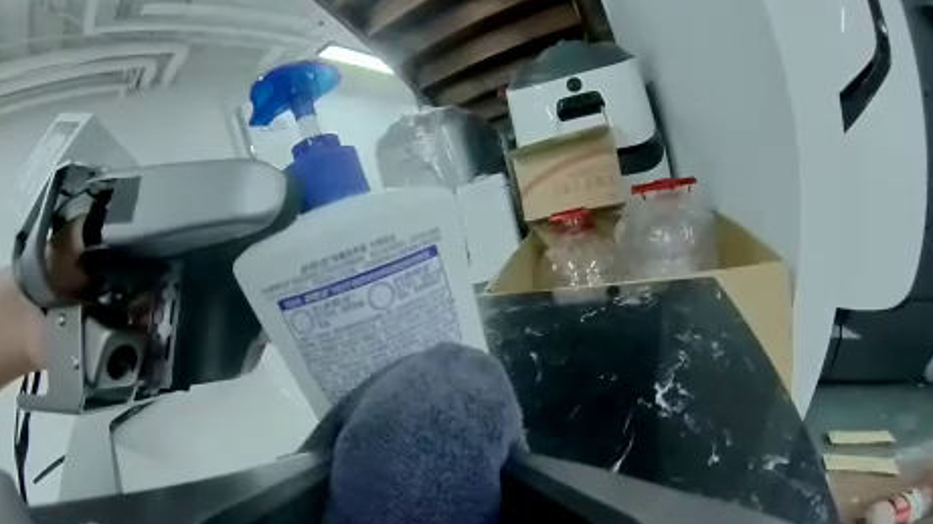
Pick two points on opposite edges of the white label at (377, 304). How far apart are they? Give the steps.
True size ≈ 6.1 cm
Endpoints: (296, 344), (445, 272)
Size in the image = sqrt((445 - 296)^2 + (344 - 272)^2) = 165 px
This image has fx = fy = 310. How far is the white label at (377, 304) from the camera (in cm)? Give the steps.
Distance from the camera = focal length * true size / size in the image = 310 * 6.1 / 165 = 11.5 cm
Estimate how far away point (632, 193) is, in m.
0.701
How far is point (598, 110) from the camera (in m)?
0.845
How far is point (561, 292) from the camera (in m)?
0.322
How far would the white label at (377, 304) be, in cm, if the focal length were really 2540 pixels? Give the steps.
Distance from the camera = focal length * true size / size in the image = 2540 * 6.1 / 165 = 93.9 cm
